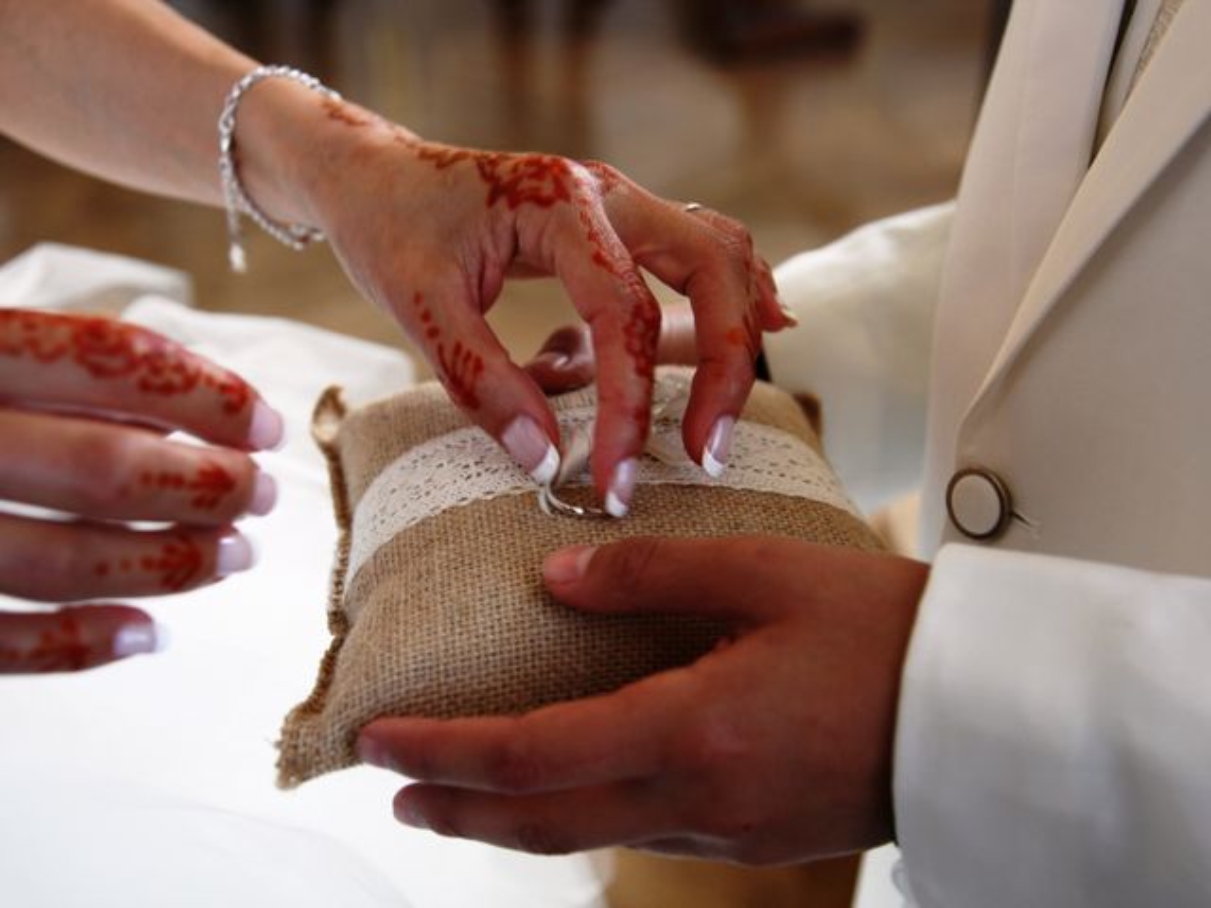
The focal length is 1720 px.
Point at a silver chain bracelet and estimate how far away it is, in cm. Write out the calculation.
Position in the image: (233, 176)
Endpoints: (246, 269), (263, 67)
Size in the image = sqrt((263 - 246)^2 + (269 - 67)^2) = 203 px
Actual size: about 7.7 cm
Depth = focal length * actual size / size in the image = 1720 * 7.7 / 203 = 65.2 cm
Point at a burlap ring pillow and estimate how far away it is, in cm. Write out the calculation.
Position in the image: (494, 545)
Endpoints: (330, 625), (818, 454)
Size in the image = sqrt((818 - 330)^2 + (625 - 454)^2) = 517 px
Actual size: about 15.0 cm
Depth = focal length * actual size / size in the image = 1720 * 15.0 / 517 = 49.9 cm
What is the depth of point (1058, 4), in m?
0.534
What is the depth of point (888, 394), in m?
0.671
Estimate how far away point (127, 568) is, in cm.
42.4
